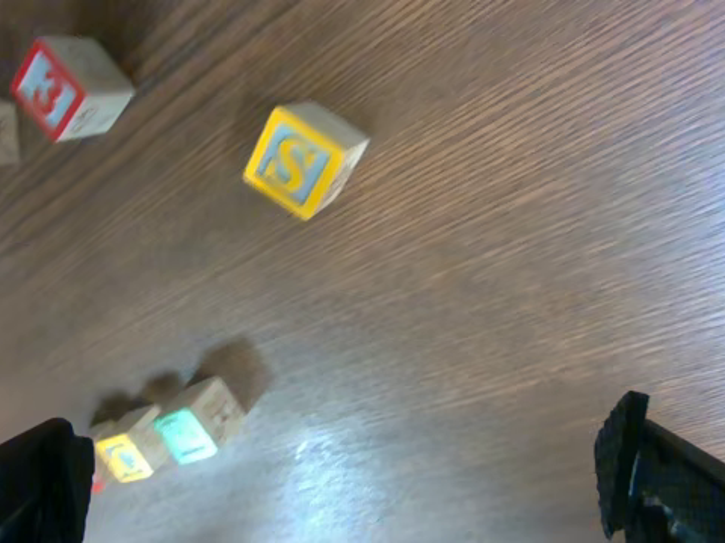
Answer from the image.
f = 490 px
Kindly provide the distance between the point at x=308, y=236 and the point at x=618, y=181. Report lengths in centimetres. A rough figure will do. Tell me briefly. It comes to 12 centimetres.
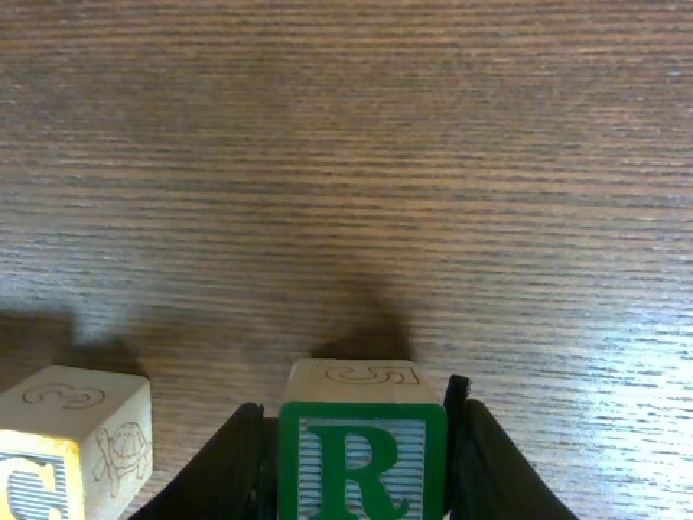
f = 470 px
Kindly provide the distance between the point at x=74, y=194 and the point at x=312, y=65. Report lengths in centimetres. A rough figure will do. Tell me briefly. It comes to 7 centimetres.
